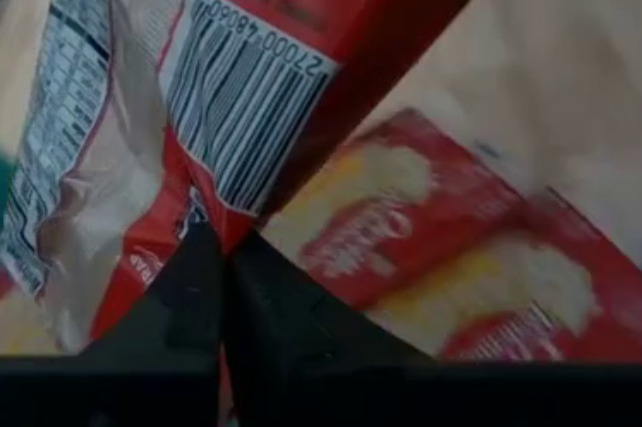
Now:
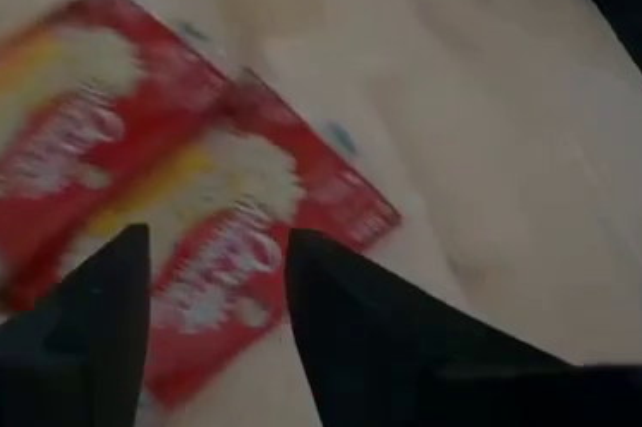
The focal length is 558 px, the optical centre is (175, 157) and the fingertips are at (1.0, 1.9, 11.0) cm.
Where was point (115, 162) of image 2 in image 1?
[402, 255]
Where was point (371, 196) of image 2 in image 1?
out of view
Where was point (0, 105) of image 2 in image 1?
[317, 203]
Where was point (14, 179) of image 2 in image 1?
[318, 260]
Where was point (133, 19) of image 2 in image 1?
[431, 141]
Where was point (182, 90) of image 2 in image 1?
[472, 201]
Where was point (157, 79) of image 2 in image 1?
[448, 191]
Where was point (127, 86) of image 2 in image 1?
[420, 195]
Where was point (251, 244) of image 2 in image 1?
[534, 349]
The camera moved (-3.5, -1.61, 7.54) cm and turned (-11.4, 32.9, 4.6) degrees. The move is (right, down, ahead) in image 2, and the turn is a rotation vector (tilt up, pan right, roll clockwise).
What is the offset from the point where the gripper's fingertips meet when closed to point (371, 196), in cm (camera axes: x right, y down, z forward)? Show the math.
Same point in image 1: out of view, so can't triangulate
Depth by eye ≈ 27.6 cm
Right of the camera = (x - centre x) * depth / focal length = (371 - 175) * 27.6 / 558 = 9.7 cm
Down from the camera = (y - centre y) * depth / focal length = (196 - 157) * 27.6 / 558 = 1.9 cm
From the fingertips = (right, down, depth) - fingertips = (9.7, 1.9, 27.6) - (1.0, 1.9, 11.0) = (8.7, 0.0, 16.6) cm
Between the fingers? no
